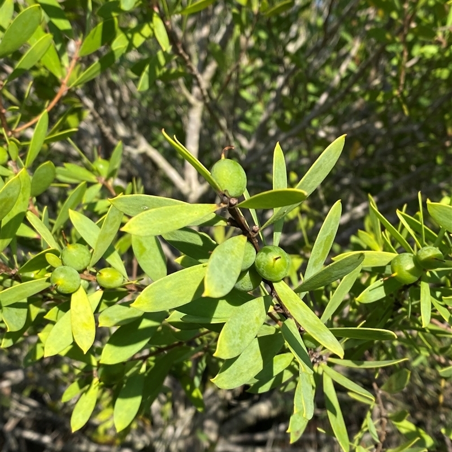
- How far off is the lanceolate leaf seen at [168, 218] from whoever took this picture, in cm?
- Maybe 18.9 cm.
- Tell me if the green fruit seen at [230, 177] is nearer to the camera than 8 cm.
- no
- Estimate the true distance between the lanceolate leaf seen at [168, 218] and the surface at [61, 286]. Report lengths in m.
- Roughly 0.080 m.
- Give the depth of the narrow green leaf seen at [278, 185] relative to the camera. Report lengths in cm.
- The depth is 22.4 cm.
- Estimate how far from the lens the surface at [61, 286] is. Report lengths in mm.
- 246 mm, roughly.
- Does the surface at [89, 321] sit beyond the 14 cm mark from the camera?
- yes
